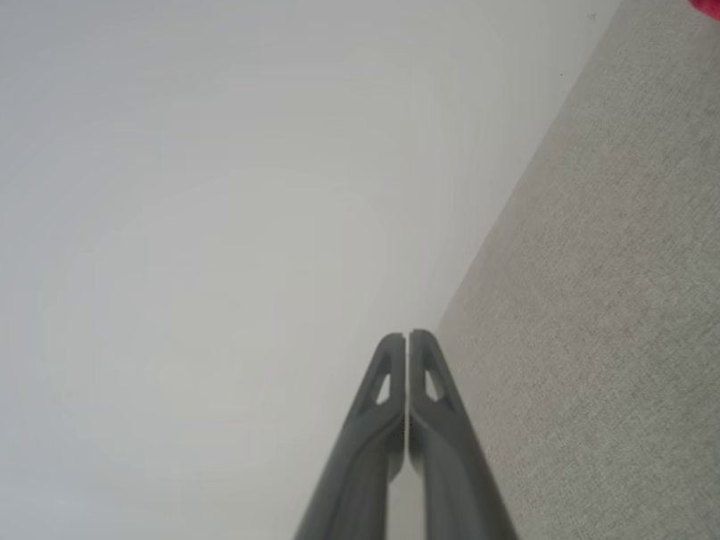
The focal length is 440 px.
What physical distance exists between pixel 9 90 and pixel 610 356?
662mm

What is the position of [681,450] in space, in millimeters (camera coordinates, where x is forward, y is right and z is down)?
(159, 126, 71)

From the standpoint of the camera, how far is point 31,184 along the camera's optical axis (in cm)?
57.6

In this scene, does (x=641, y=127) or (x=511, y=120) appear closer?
(x=641, y=127)

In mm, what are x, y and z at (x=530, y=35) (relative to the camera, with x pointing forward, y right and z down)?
(516, 210, -289)

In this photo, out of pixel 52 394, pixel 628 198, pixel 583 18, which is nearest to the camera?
pixel 628 198

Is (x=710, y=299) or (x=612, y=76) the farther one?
(x=612, y=76)

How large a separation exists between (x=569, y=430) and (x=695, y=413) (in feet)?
0.238

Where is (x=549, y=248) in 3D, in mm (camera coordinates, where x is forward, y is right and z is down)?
(300, 134, -15)

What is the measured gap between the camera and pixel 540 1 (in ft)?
1.640

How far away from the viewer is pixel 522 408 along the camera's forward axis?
10.58 inches

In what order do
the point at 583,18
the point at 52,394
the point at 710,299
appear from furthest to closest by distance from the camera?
the point at 52,394
the point at 583,18
the point at 710,299

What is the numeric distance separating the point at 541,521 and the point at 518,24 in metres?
0.527

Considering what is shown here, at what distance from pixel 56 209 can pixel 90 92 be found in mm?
166

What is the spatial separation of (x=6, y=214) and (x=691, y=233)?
73.1 cm

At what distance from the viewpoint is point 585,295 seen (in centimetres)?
24.1

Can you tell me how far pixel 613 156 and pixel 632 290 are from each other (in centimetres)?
9.9

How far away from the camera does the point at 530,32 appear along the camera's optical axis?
514mm

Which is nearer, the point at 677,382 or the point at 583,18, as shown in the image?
the point at 677,382

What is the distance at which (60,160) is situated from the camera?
56.1 centimetres

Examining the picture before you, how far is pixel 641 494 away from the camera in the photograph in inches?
6.72

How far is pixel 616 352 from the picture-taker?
205mm

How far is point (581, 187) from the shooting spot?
0.283 m
